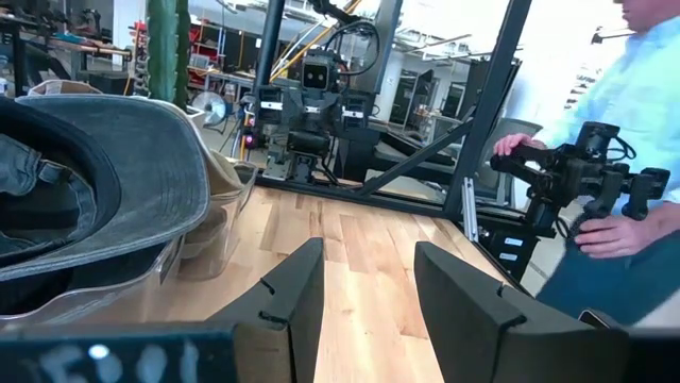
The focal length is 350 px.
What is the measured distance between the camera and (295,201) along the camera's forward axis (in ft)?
1.74

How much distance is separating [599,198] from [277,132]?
480 mm

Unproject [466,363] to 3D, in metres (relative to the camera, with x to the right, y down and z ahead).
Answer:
(0.027, 0.036, 0.073)

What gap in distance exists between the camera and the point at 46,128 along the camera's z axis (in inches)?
9.27

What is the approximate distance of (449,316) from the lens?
0.08 metres

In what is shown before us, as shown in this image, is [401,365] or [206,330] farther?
[401,365]

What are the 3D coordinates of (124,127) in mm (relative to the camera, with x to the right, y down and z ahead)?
(-164, -51, 257)

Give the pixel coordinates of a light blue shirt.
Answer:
(648, 75)

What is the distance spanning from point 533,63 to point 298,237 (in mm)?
1397

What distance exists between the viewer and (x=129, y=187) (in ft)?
0.83

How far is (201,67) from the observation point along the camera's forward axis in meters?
1.39

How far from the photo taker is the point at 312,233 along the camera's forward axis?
17.57 inches

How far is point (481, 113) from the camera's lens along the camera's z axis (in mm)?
511

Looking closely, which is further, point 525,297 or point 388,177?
point 388,177

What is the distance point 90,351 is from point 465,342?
2.63 inches

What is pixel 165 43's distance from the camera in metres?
0.41

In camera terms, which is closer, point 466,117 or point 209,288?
point 209,288

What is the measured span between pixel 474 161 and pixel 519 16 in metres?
0.20
